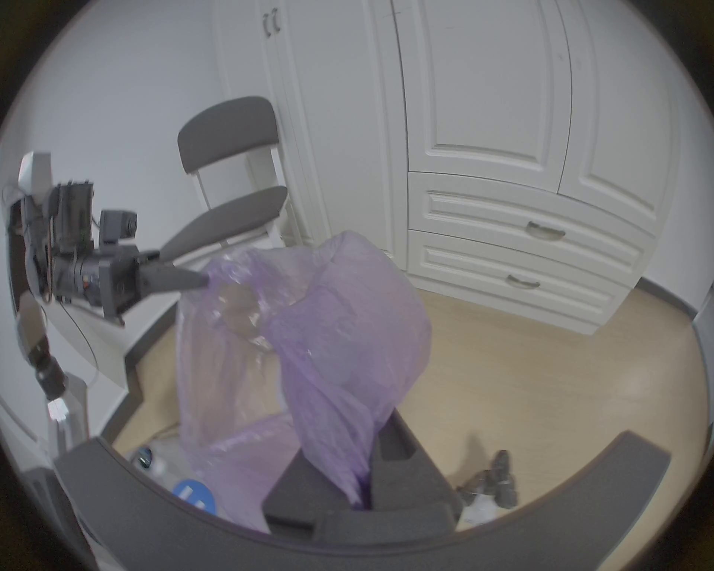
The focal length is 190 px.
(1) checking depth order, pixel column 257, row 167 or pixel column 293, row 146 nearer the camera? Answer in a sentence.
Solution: The nearer one is pixel column 293, row 146.
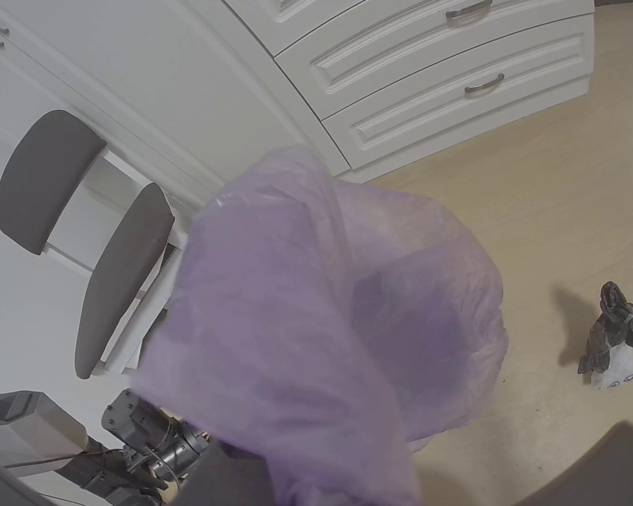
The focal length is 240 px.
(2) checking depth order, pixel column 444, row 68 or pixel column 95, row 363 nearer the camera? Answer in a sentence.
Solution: The nearer one is pixel column 95, row 363.
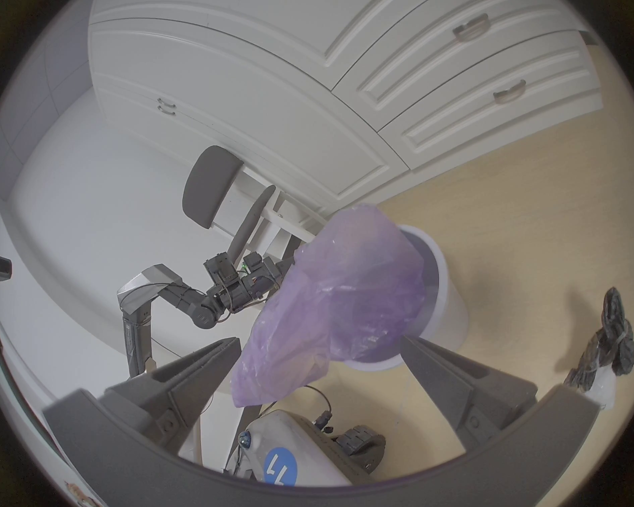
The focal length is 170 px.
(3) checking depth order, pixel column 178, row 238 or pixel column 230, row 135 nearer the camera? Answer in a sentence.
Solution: The nearer one is pixel column 230, row 135.
